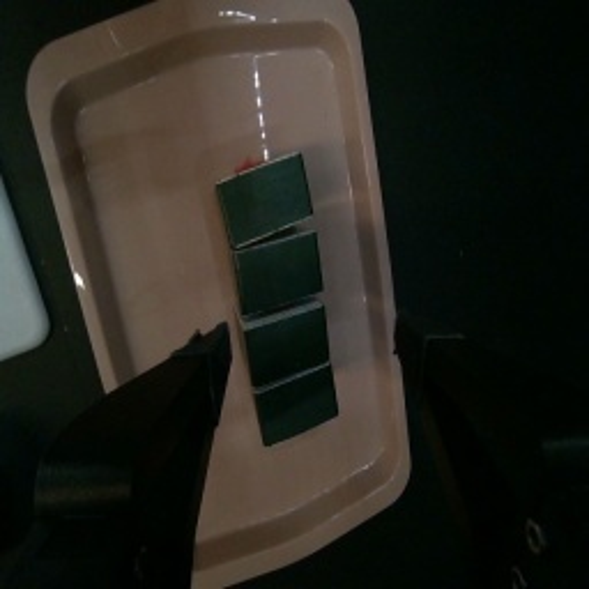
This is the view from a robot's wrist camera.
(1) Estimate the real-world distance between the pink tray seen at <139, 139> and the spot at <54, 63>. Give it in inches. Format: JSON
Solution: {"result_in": 1.6}
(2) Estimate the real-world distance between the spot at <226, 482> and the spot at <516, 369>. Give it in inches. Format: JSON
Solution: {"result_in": 6.4}
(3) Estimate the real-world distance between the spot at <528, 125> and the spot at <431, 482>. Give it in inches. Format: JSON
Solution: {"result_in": 6.9}
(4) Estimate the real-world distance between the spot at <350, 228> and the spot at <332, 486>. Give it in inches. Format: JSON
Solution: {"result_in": 4.6}
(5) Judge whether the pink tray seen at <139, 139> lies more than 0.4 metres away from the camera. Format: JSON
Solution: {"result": false}
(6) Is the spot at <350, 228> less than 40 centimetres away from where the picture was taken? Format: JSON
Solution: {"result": true}
